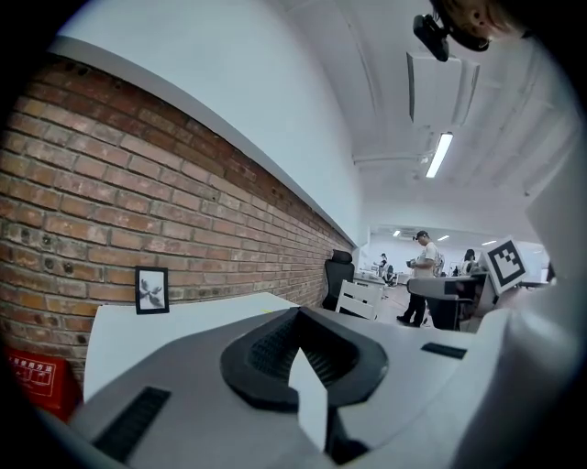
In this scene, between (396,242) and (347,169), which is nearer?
(347,169)

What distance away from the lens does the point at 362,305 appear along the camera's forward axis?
3.104 feet

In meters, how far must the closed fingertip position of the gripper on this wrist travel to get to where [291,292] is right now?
1.052

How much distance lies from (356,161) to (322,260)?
191.7 cm

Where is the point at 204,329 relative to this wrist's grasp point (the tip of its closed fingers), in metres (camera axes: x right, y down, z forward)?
(-0.290, 0.235, 0.225)

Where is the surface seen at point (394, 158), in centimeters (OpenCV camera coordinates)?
(163.2, -128.9, 180.0)

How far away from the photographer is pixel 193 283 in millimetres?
465

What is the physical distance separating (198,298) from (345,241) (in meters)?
2.519

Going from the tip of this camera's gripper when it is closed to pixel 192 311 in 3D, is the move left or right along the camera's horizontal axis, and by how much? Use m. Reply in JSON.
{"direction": "left", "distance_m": 0.381}

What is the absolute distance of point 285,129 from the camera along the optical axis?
0.637m

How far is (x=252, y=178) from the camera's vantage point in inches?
26.66

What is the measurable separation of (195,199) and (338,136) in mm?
1724

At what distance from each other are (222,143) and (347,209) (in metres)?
1.760

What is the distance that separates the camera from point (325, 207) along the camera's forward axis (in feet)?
3.867

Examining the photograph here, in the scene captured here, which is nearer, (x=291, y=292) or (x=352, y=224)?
(x=291, y=292)

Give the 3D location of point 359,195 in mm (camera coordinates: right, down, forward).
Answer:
(1474, -932, 2913)

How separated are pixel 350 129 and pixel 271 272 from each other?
8.238 ft

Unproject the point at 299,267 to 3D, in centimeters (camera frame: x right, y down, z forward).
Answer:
(3.7, 27.1, 116.5)

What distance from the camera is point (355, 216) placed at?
2510 millimetres

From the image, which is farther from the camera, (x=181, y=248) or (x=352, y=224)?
(x=352, y=224)

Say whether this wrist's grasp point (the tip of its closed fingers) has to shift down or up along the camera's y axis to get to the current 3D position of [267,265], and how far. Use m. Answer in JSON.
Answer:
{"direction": "down", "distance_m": 0.124}

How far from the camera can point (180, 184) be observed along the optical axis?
39.8 cm

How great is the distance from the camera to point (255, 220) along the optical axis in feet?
2.375

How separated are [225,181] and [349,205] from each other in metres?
1.891

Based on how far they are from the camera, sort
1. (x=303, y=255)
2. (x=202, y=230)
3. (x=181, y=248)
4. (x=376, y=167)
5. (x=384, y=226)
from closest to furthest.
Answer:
(x=181, y=248) → (x=202, y=230) → (x=303, y=255) → (x=376, y=167) → (x=384, y=226)

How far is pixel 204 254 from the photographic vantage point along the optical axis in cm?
50.4

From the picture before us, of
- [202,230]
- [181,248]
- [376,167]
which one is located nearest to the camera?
[181,248]
